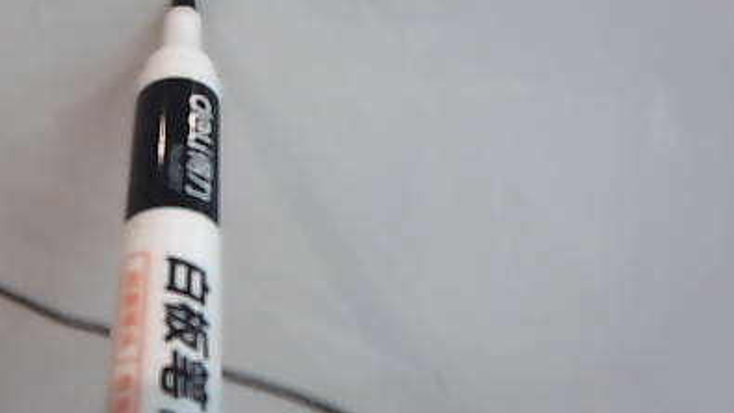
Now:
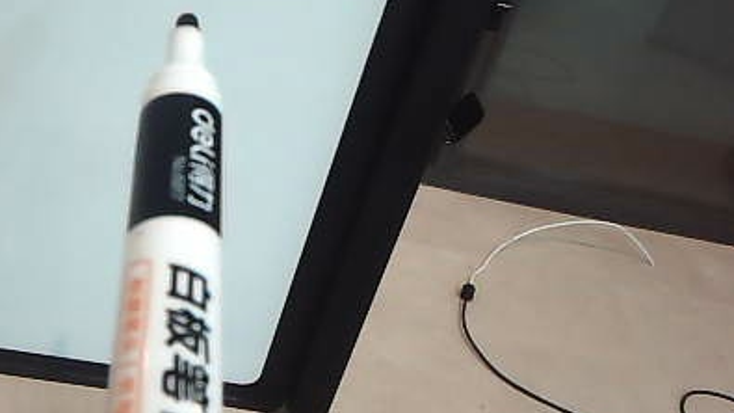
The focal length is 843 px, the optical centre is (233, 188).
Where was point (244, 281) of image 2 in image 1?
out of view
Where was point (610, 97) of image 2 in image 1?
out of view
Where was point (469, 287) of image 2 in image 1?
out of view
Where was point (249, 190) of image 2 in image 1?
out of view
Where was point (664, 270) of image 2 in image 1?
out of view
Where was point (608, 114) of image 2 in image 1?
out of view
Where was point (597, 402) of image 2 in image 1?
out of view
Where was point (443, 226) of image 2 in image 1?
out of view
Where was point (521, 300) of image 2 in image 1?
out of view
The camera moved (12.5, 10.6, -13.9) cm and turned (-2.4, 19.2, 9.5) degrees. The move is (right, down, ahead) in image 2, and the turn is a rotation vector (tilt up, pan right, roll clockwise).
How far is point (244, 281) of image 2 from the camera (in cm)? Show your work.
In image 1: out of view, so can't triangulate
Estimated depth ≈ 41.1 cm
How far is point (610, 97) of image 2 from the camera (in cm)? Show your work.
In image 1: out of view, so can't triangulate
Estimated depth ≈ 213.8 cm
